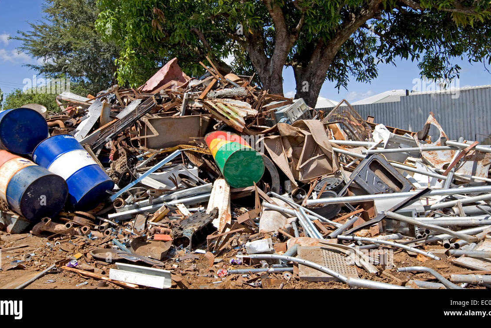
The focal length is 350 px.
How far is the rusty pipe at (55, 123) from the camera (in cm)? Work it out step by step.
Opposite edges: (47, 122), (64, 124)
Physical size ~ 35.0 cm
Size in pixels = sqrt((64 - 47)**2 + (124 - 122)**2) = 17 px
Distance = focal length * physical size / size in pixels = 350 * 35.0 / 17 = 720.6 cm
